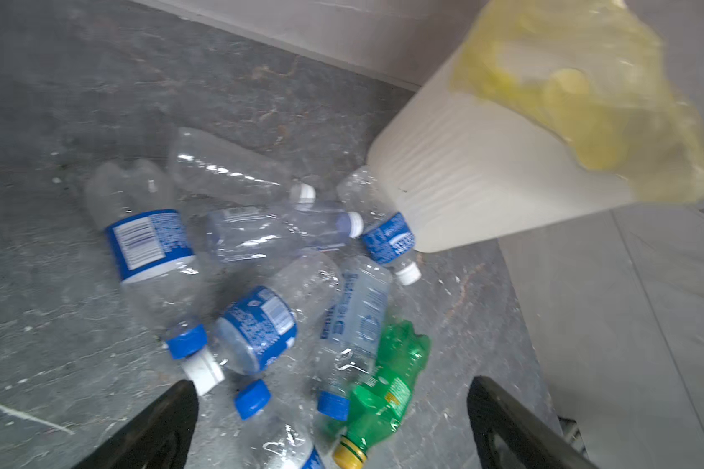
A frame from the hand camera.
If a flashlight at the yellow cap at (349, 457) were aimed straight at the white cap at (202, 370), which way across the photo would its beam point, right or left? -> left
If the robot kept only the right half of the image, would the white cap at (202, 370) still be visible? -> no
